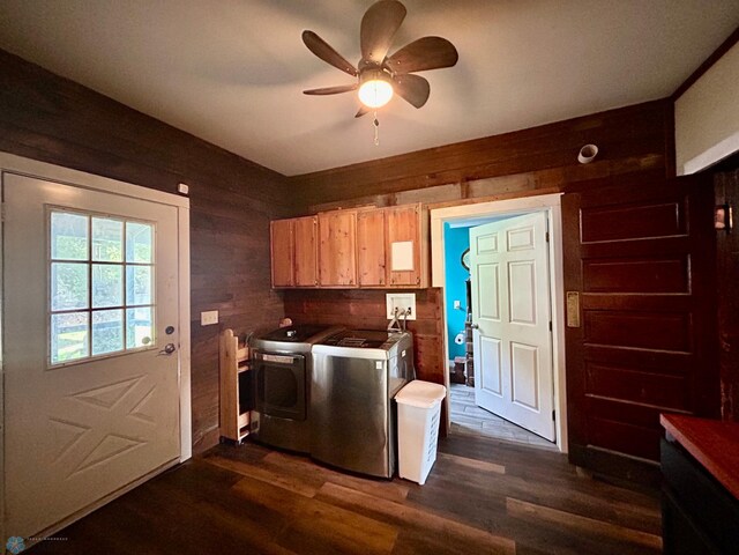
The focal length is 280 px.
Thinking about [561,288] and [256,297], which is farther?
[256,297]

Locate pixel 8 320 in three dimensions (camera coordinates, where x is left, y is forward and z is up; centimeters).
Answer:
(186, 145, -22)

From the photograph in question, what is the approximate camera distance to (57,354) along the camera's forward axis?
1613 millimetres

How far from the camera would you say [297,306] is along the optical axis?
10.7 feet

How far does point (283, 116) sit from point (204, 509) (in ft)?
8.91

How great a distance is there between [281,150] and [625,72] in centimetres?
259

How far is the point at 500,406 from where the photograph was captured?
293cm

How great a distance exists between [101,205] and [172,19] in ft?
3.89

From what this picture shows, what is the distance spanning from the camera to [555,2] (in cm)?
127

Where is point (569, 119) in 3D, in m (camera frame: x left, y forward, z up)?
(-1.58, 2.22, 1.24)

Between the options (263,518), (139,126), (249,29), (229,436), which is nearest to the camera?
(249,29)

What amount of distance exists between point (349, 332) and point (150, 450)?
168 cm

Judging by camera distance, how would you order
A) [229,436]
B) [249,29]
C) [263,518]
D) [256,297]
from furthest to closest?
[256,297], [229,436], [263,518], [249,29]

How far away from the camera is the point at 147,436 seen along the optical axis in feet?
6.61

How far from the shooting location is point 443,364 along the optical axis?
2.61 metres

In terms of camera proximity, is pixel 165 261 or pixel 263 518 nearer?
pixel 263 518

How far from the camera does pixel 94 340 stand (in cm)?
176

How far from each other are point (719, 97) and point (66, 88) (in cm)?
376

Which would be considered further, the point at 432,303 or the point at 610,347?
the point at 432,303

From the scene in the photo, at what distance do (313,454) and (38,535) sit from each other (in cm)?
153

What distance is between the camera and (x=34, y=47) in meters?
1.47

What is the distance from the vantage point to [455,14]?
132cm

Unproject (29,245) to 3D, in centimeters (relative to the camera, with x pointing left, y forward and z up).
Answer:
(183, 152, 17)
